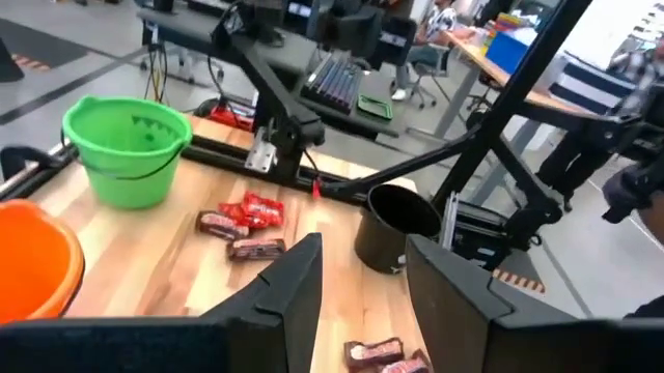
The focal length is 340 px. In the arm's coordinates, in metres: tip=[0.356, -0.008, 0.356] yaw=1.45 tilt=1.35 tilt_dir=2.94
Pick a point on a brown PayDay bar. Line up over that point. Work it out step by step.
Brown PayDay bar: pixel (384, 352)
Where the gripper would land: below the picture
Offset right in the picture ≈ 0.178 m
Offset up in the picture ≈ 0.186 m
Picture right, in the arm's axes = (cos(yaw), sin(yaw)) = (cos(1.45), sin(1.45)) = (0.121, 0.993)
Picture up, in the arm's axes = (-sin(yaw), cos(yaw)) = (-0.993, 0.121)
Move = offset right × picture right + offset up × picture up = 0.178 × (0.121, 0.993) + 0.186 × (-0.993, 0.121) = (-0.163, 0.199) m
Target = tip + move = (0.356, -0.008) + (-0.163, 0.199) = (0.193, 0.191) m
Distance to move = √((-0.163)² + 0.199²) = 0.257 m
Lined up already (within 0.02 m)? 0.257 ≥ 0.02, so no
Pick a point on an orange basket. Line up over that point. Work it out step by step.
Orange basket: pixel (43, 260)
Where the gripper would land: below the picture
Offset right in the picture ≈ -0.243 m
Offset up in the picture ≈ 0.171 m
Picture right, in the arm's axes = (cos(yaw), sin(yaw)) = (cos(1.45), sin(1.45)) = (0.121, 0.993)
Picture up, in the arm's axes = (-sin(yaw), cos(yaw)) = (-0.993, 0.121)
Move = offset right × picture right + offset up × picture up = -0.243 × (0.121, 0.993) + 0.171 × (-0.993, 0.121) = (-0.199, -0.221) m
Target = tip + move = (0.356, -0.008) + (-0.199, -0.221) = (0.157, -0.229) m
Distance to move = √((-0.199)² + (-0.221)²) = 0.297 m
Lined up already (within 0.02 m)? 0.297 ≥ 0.02, so no
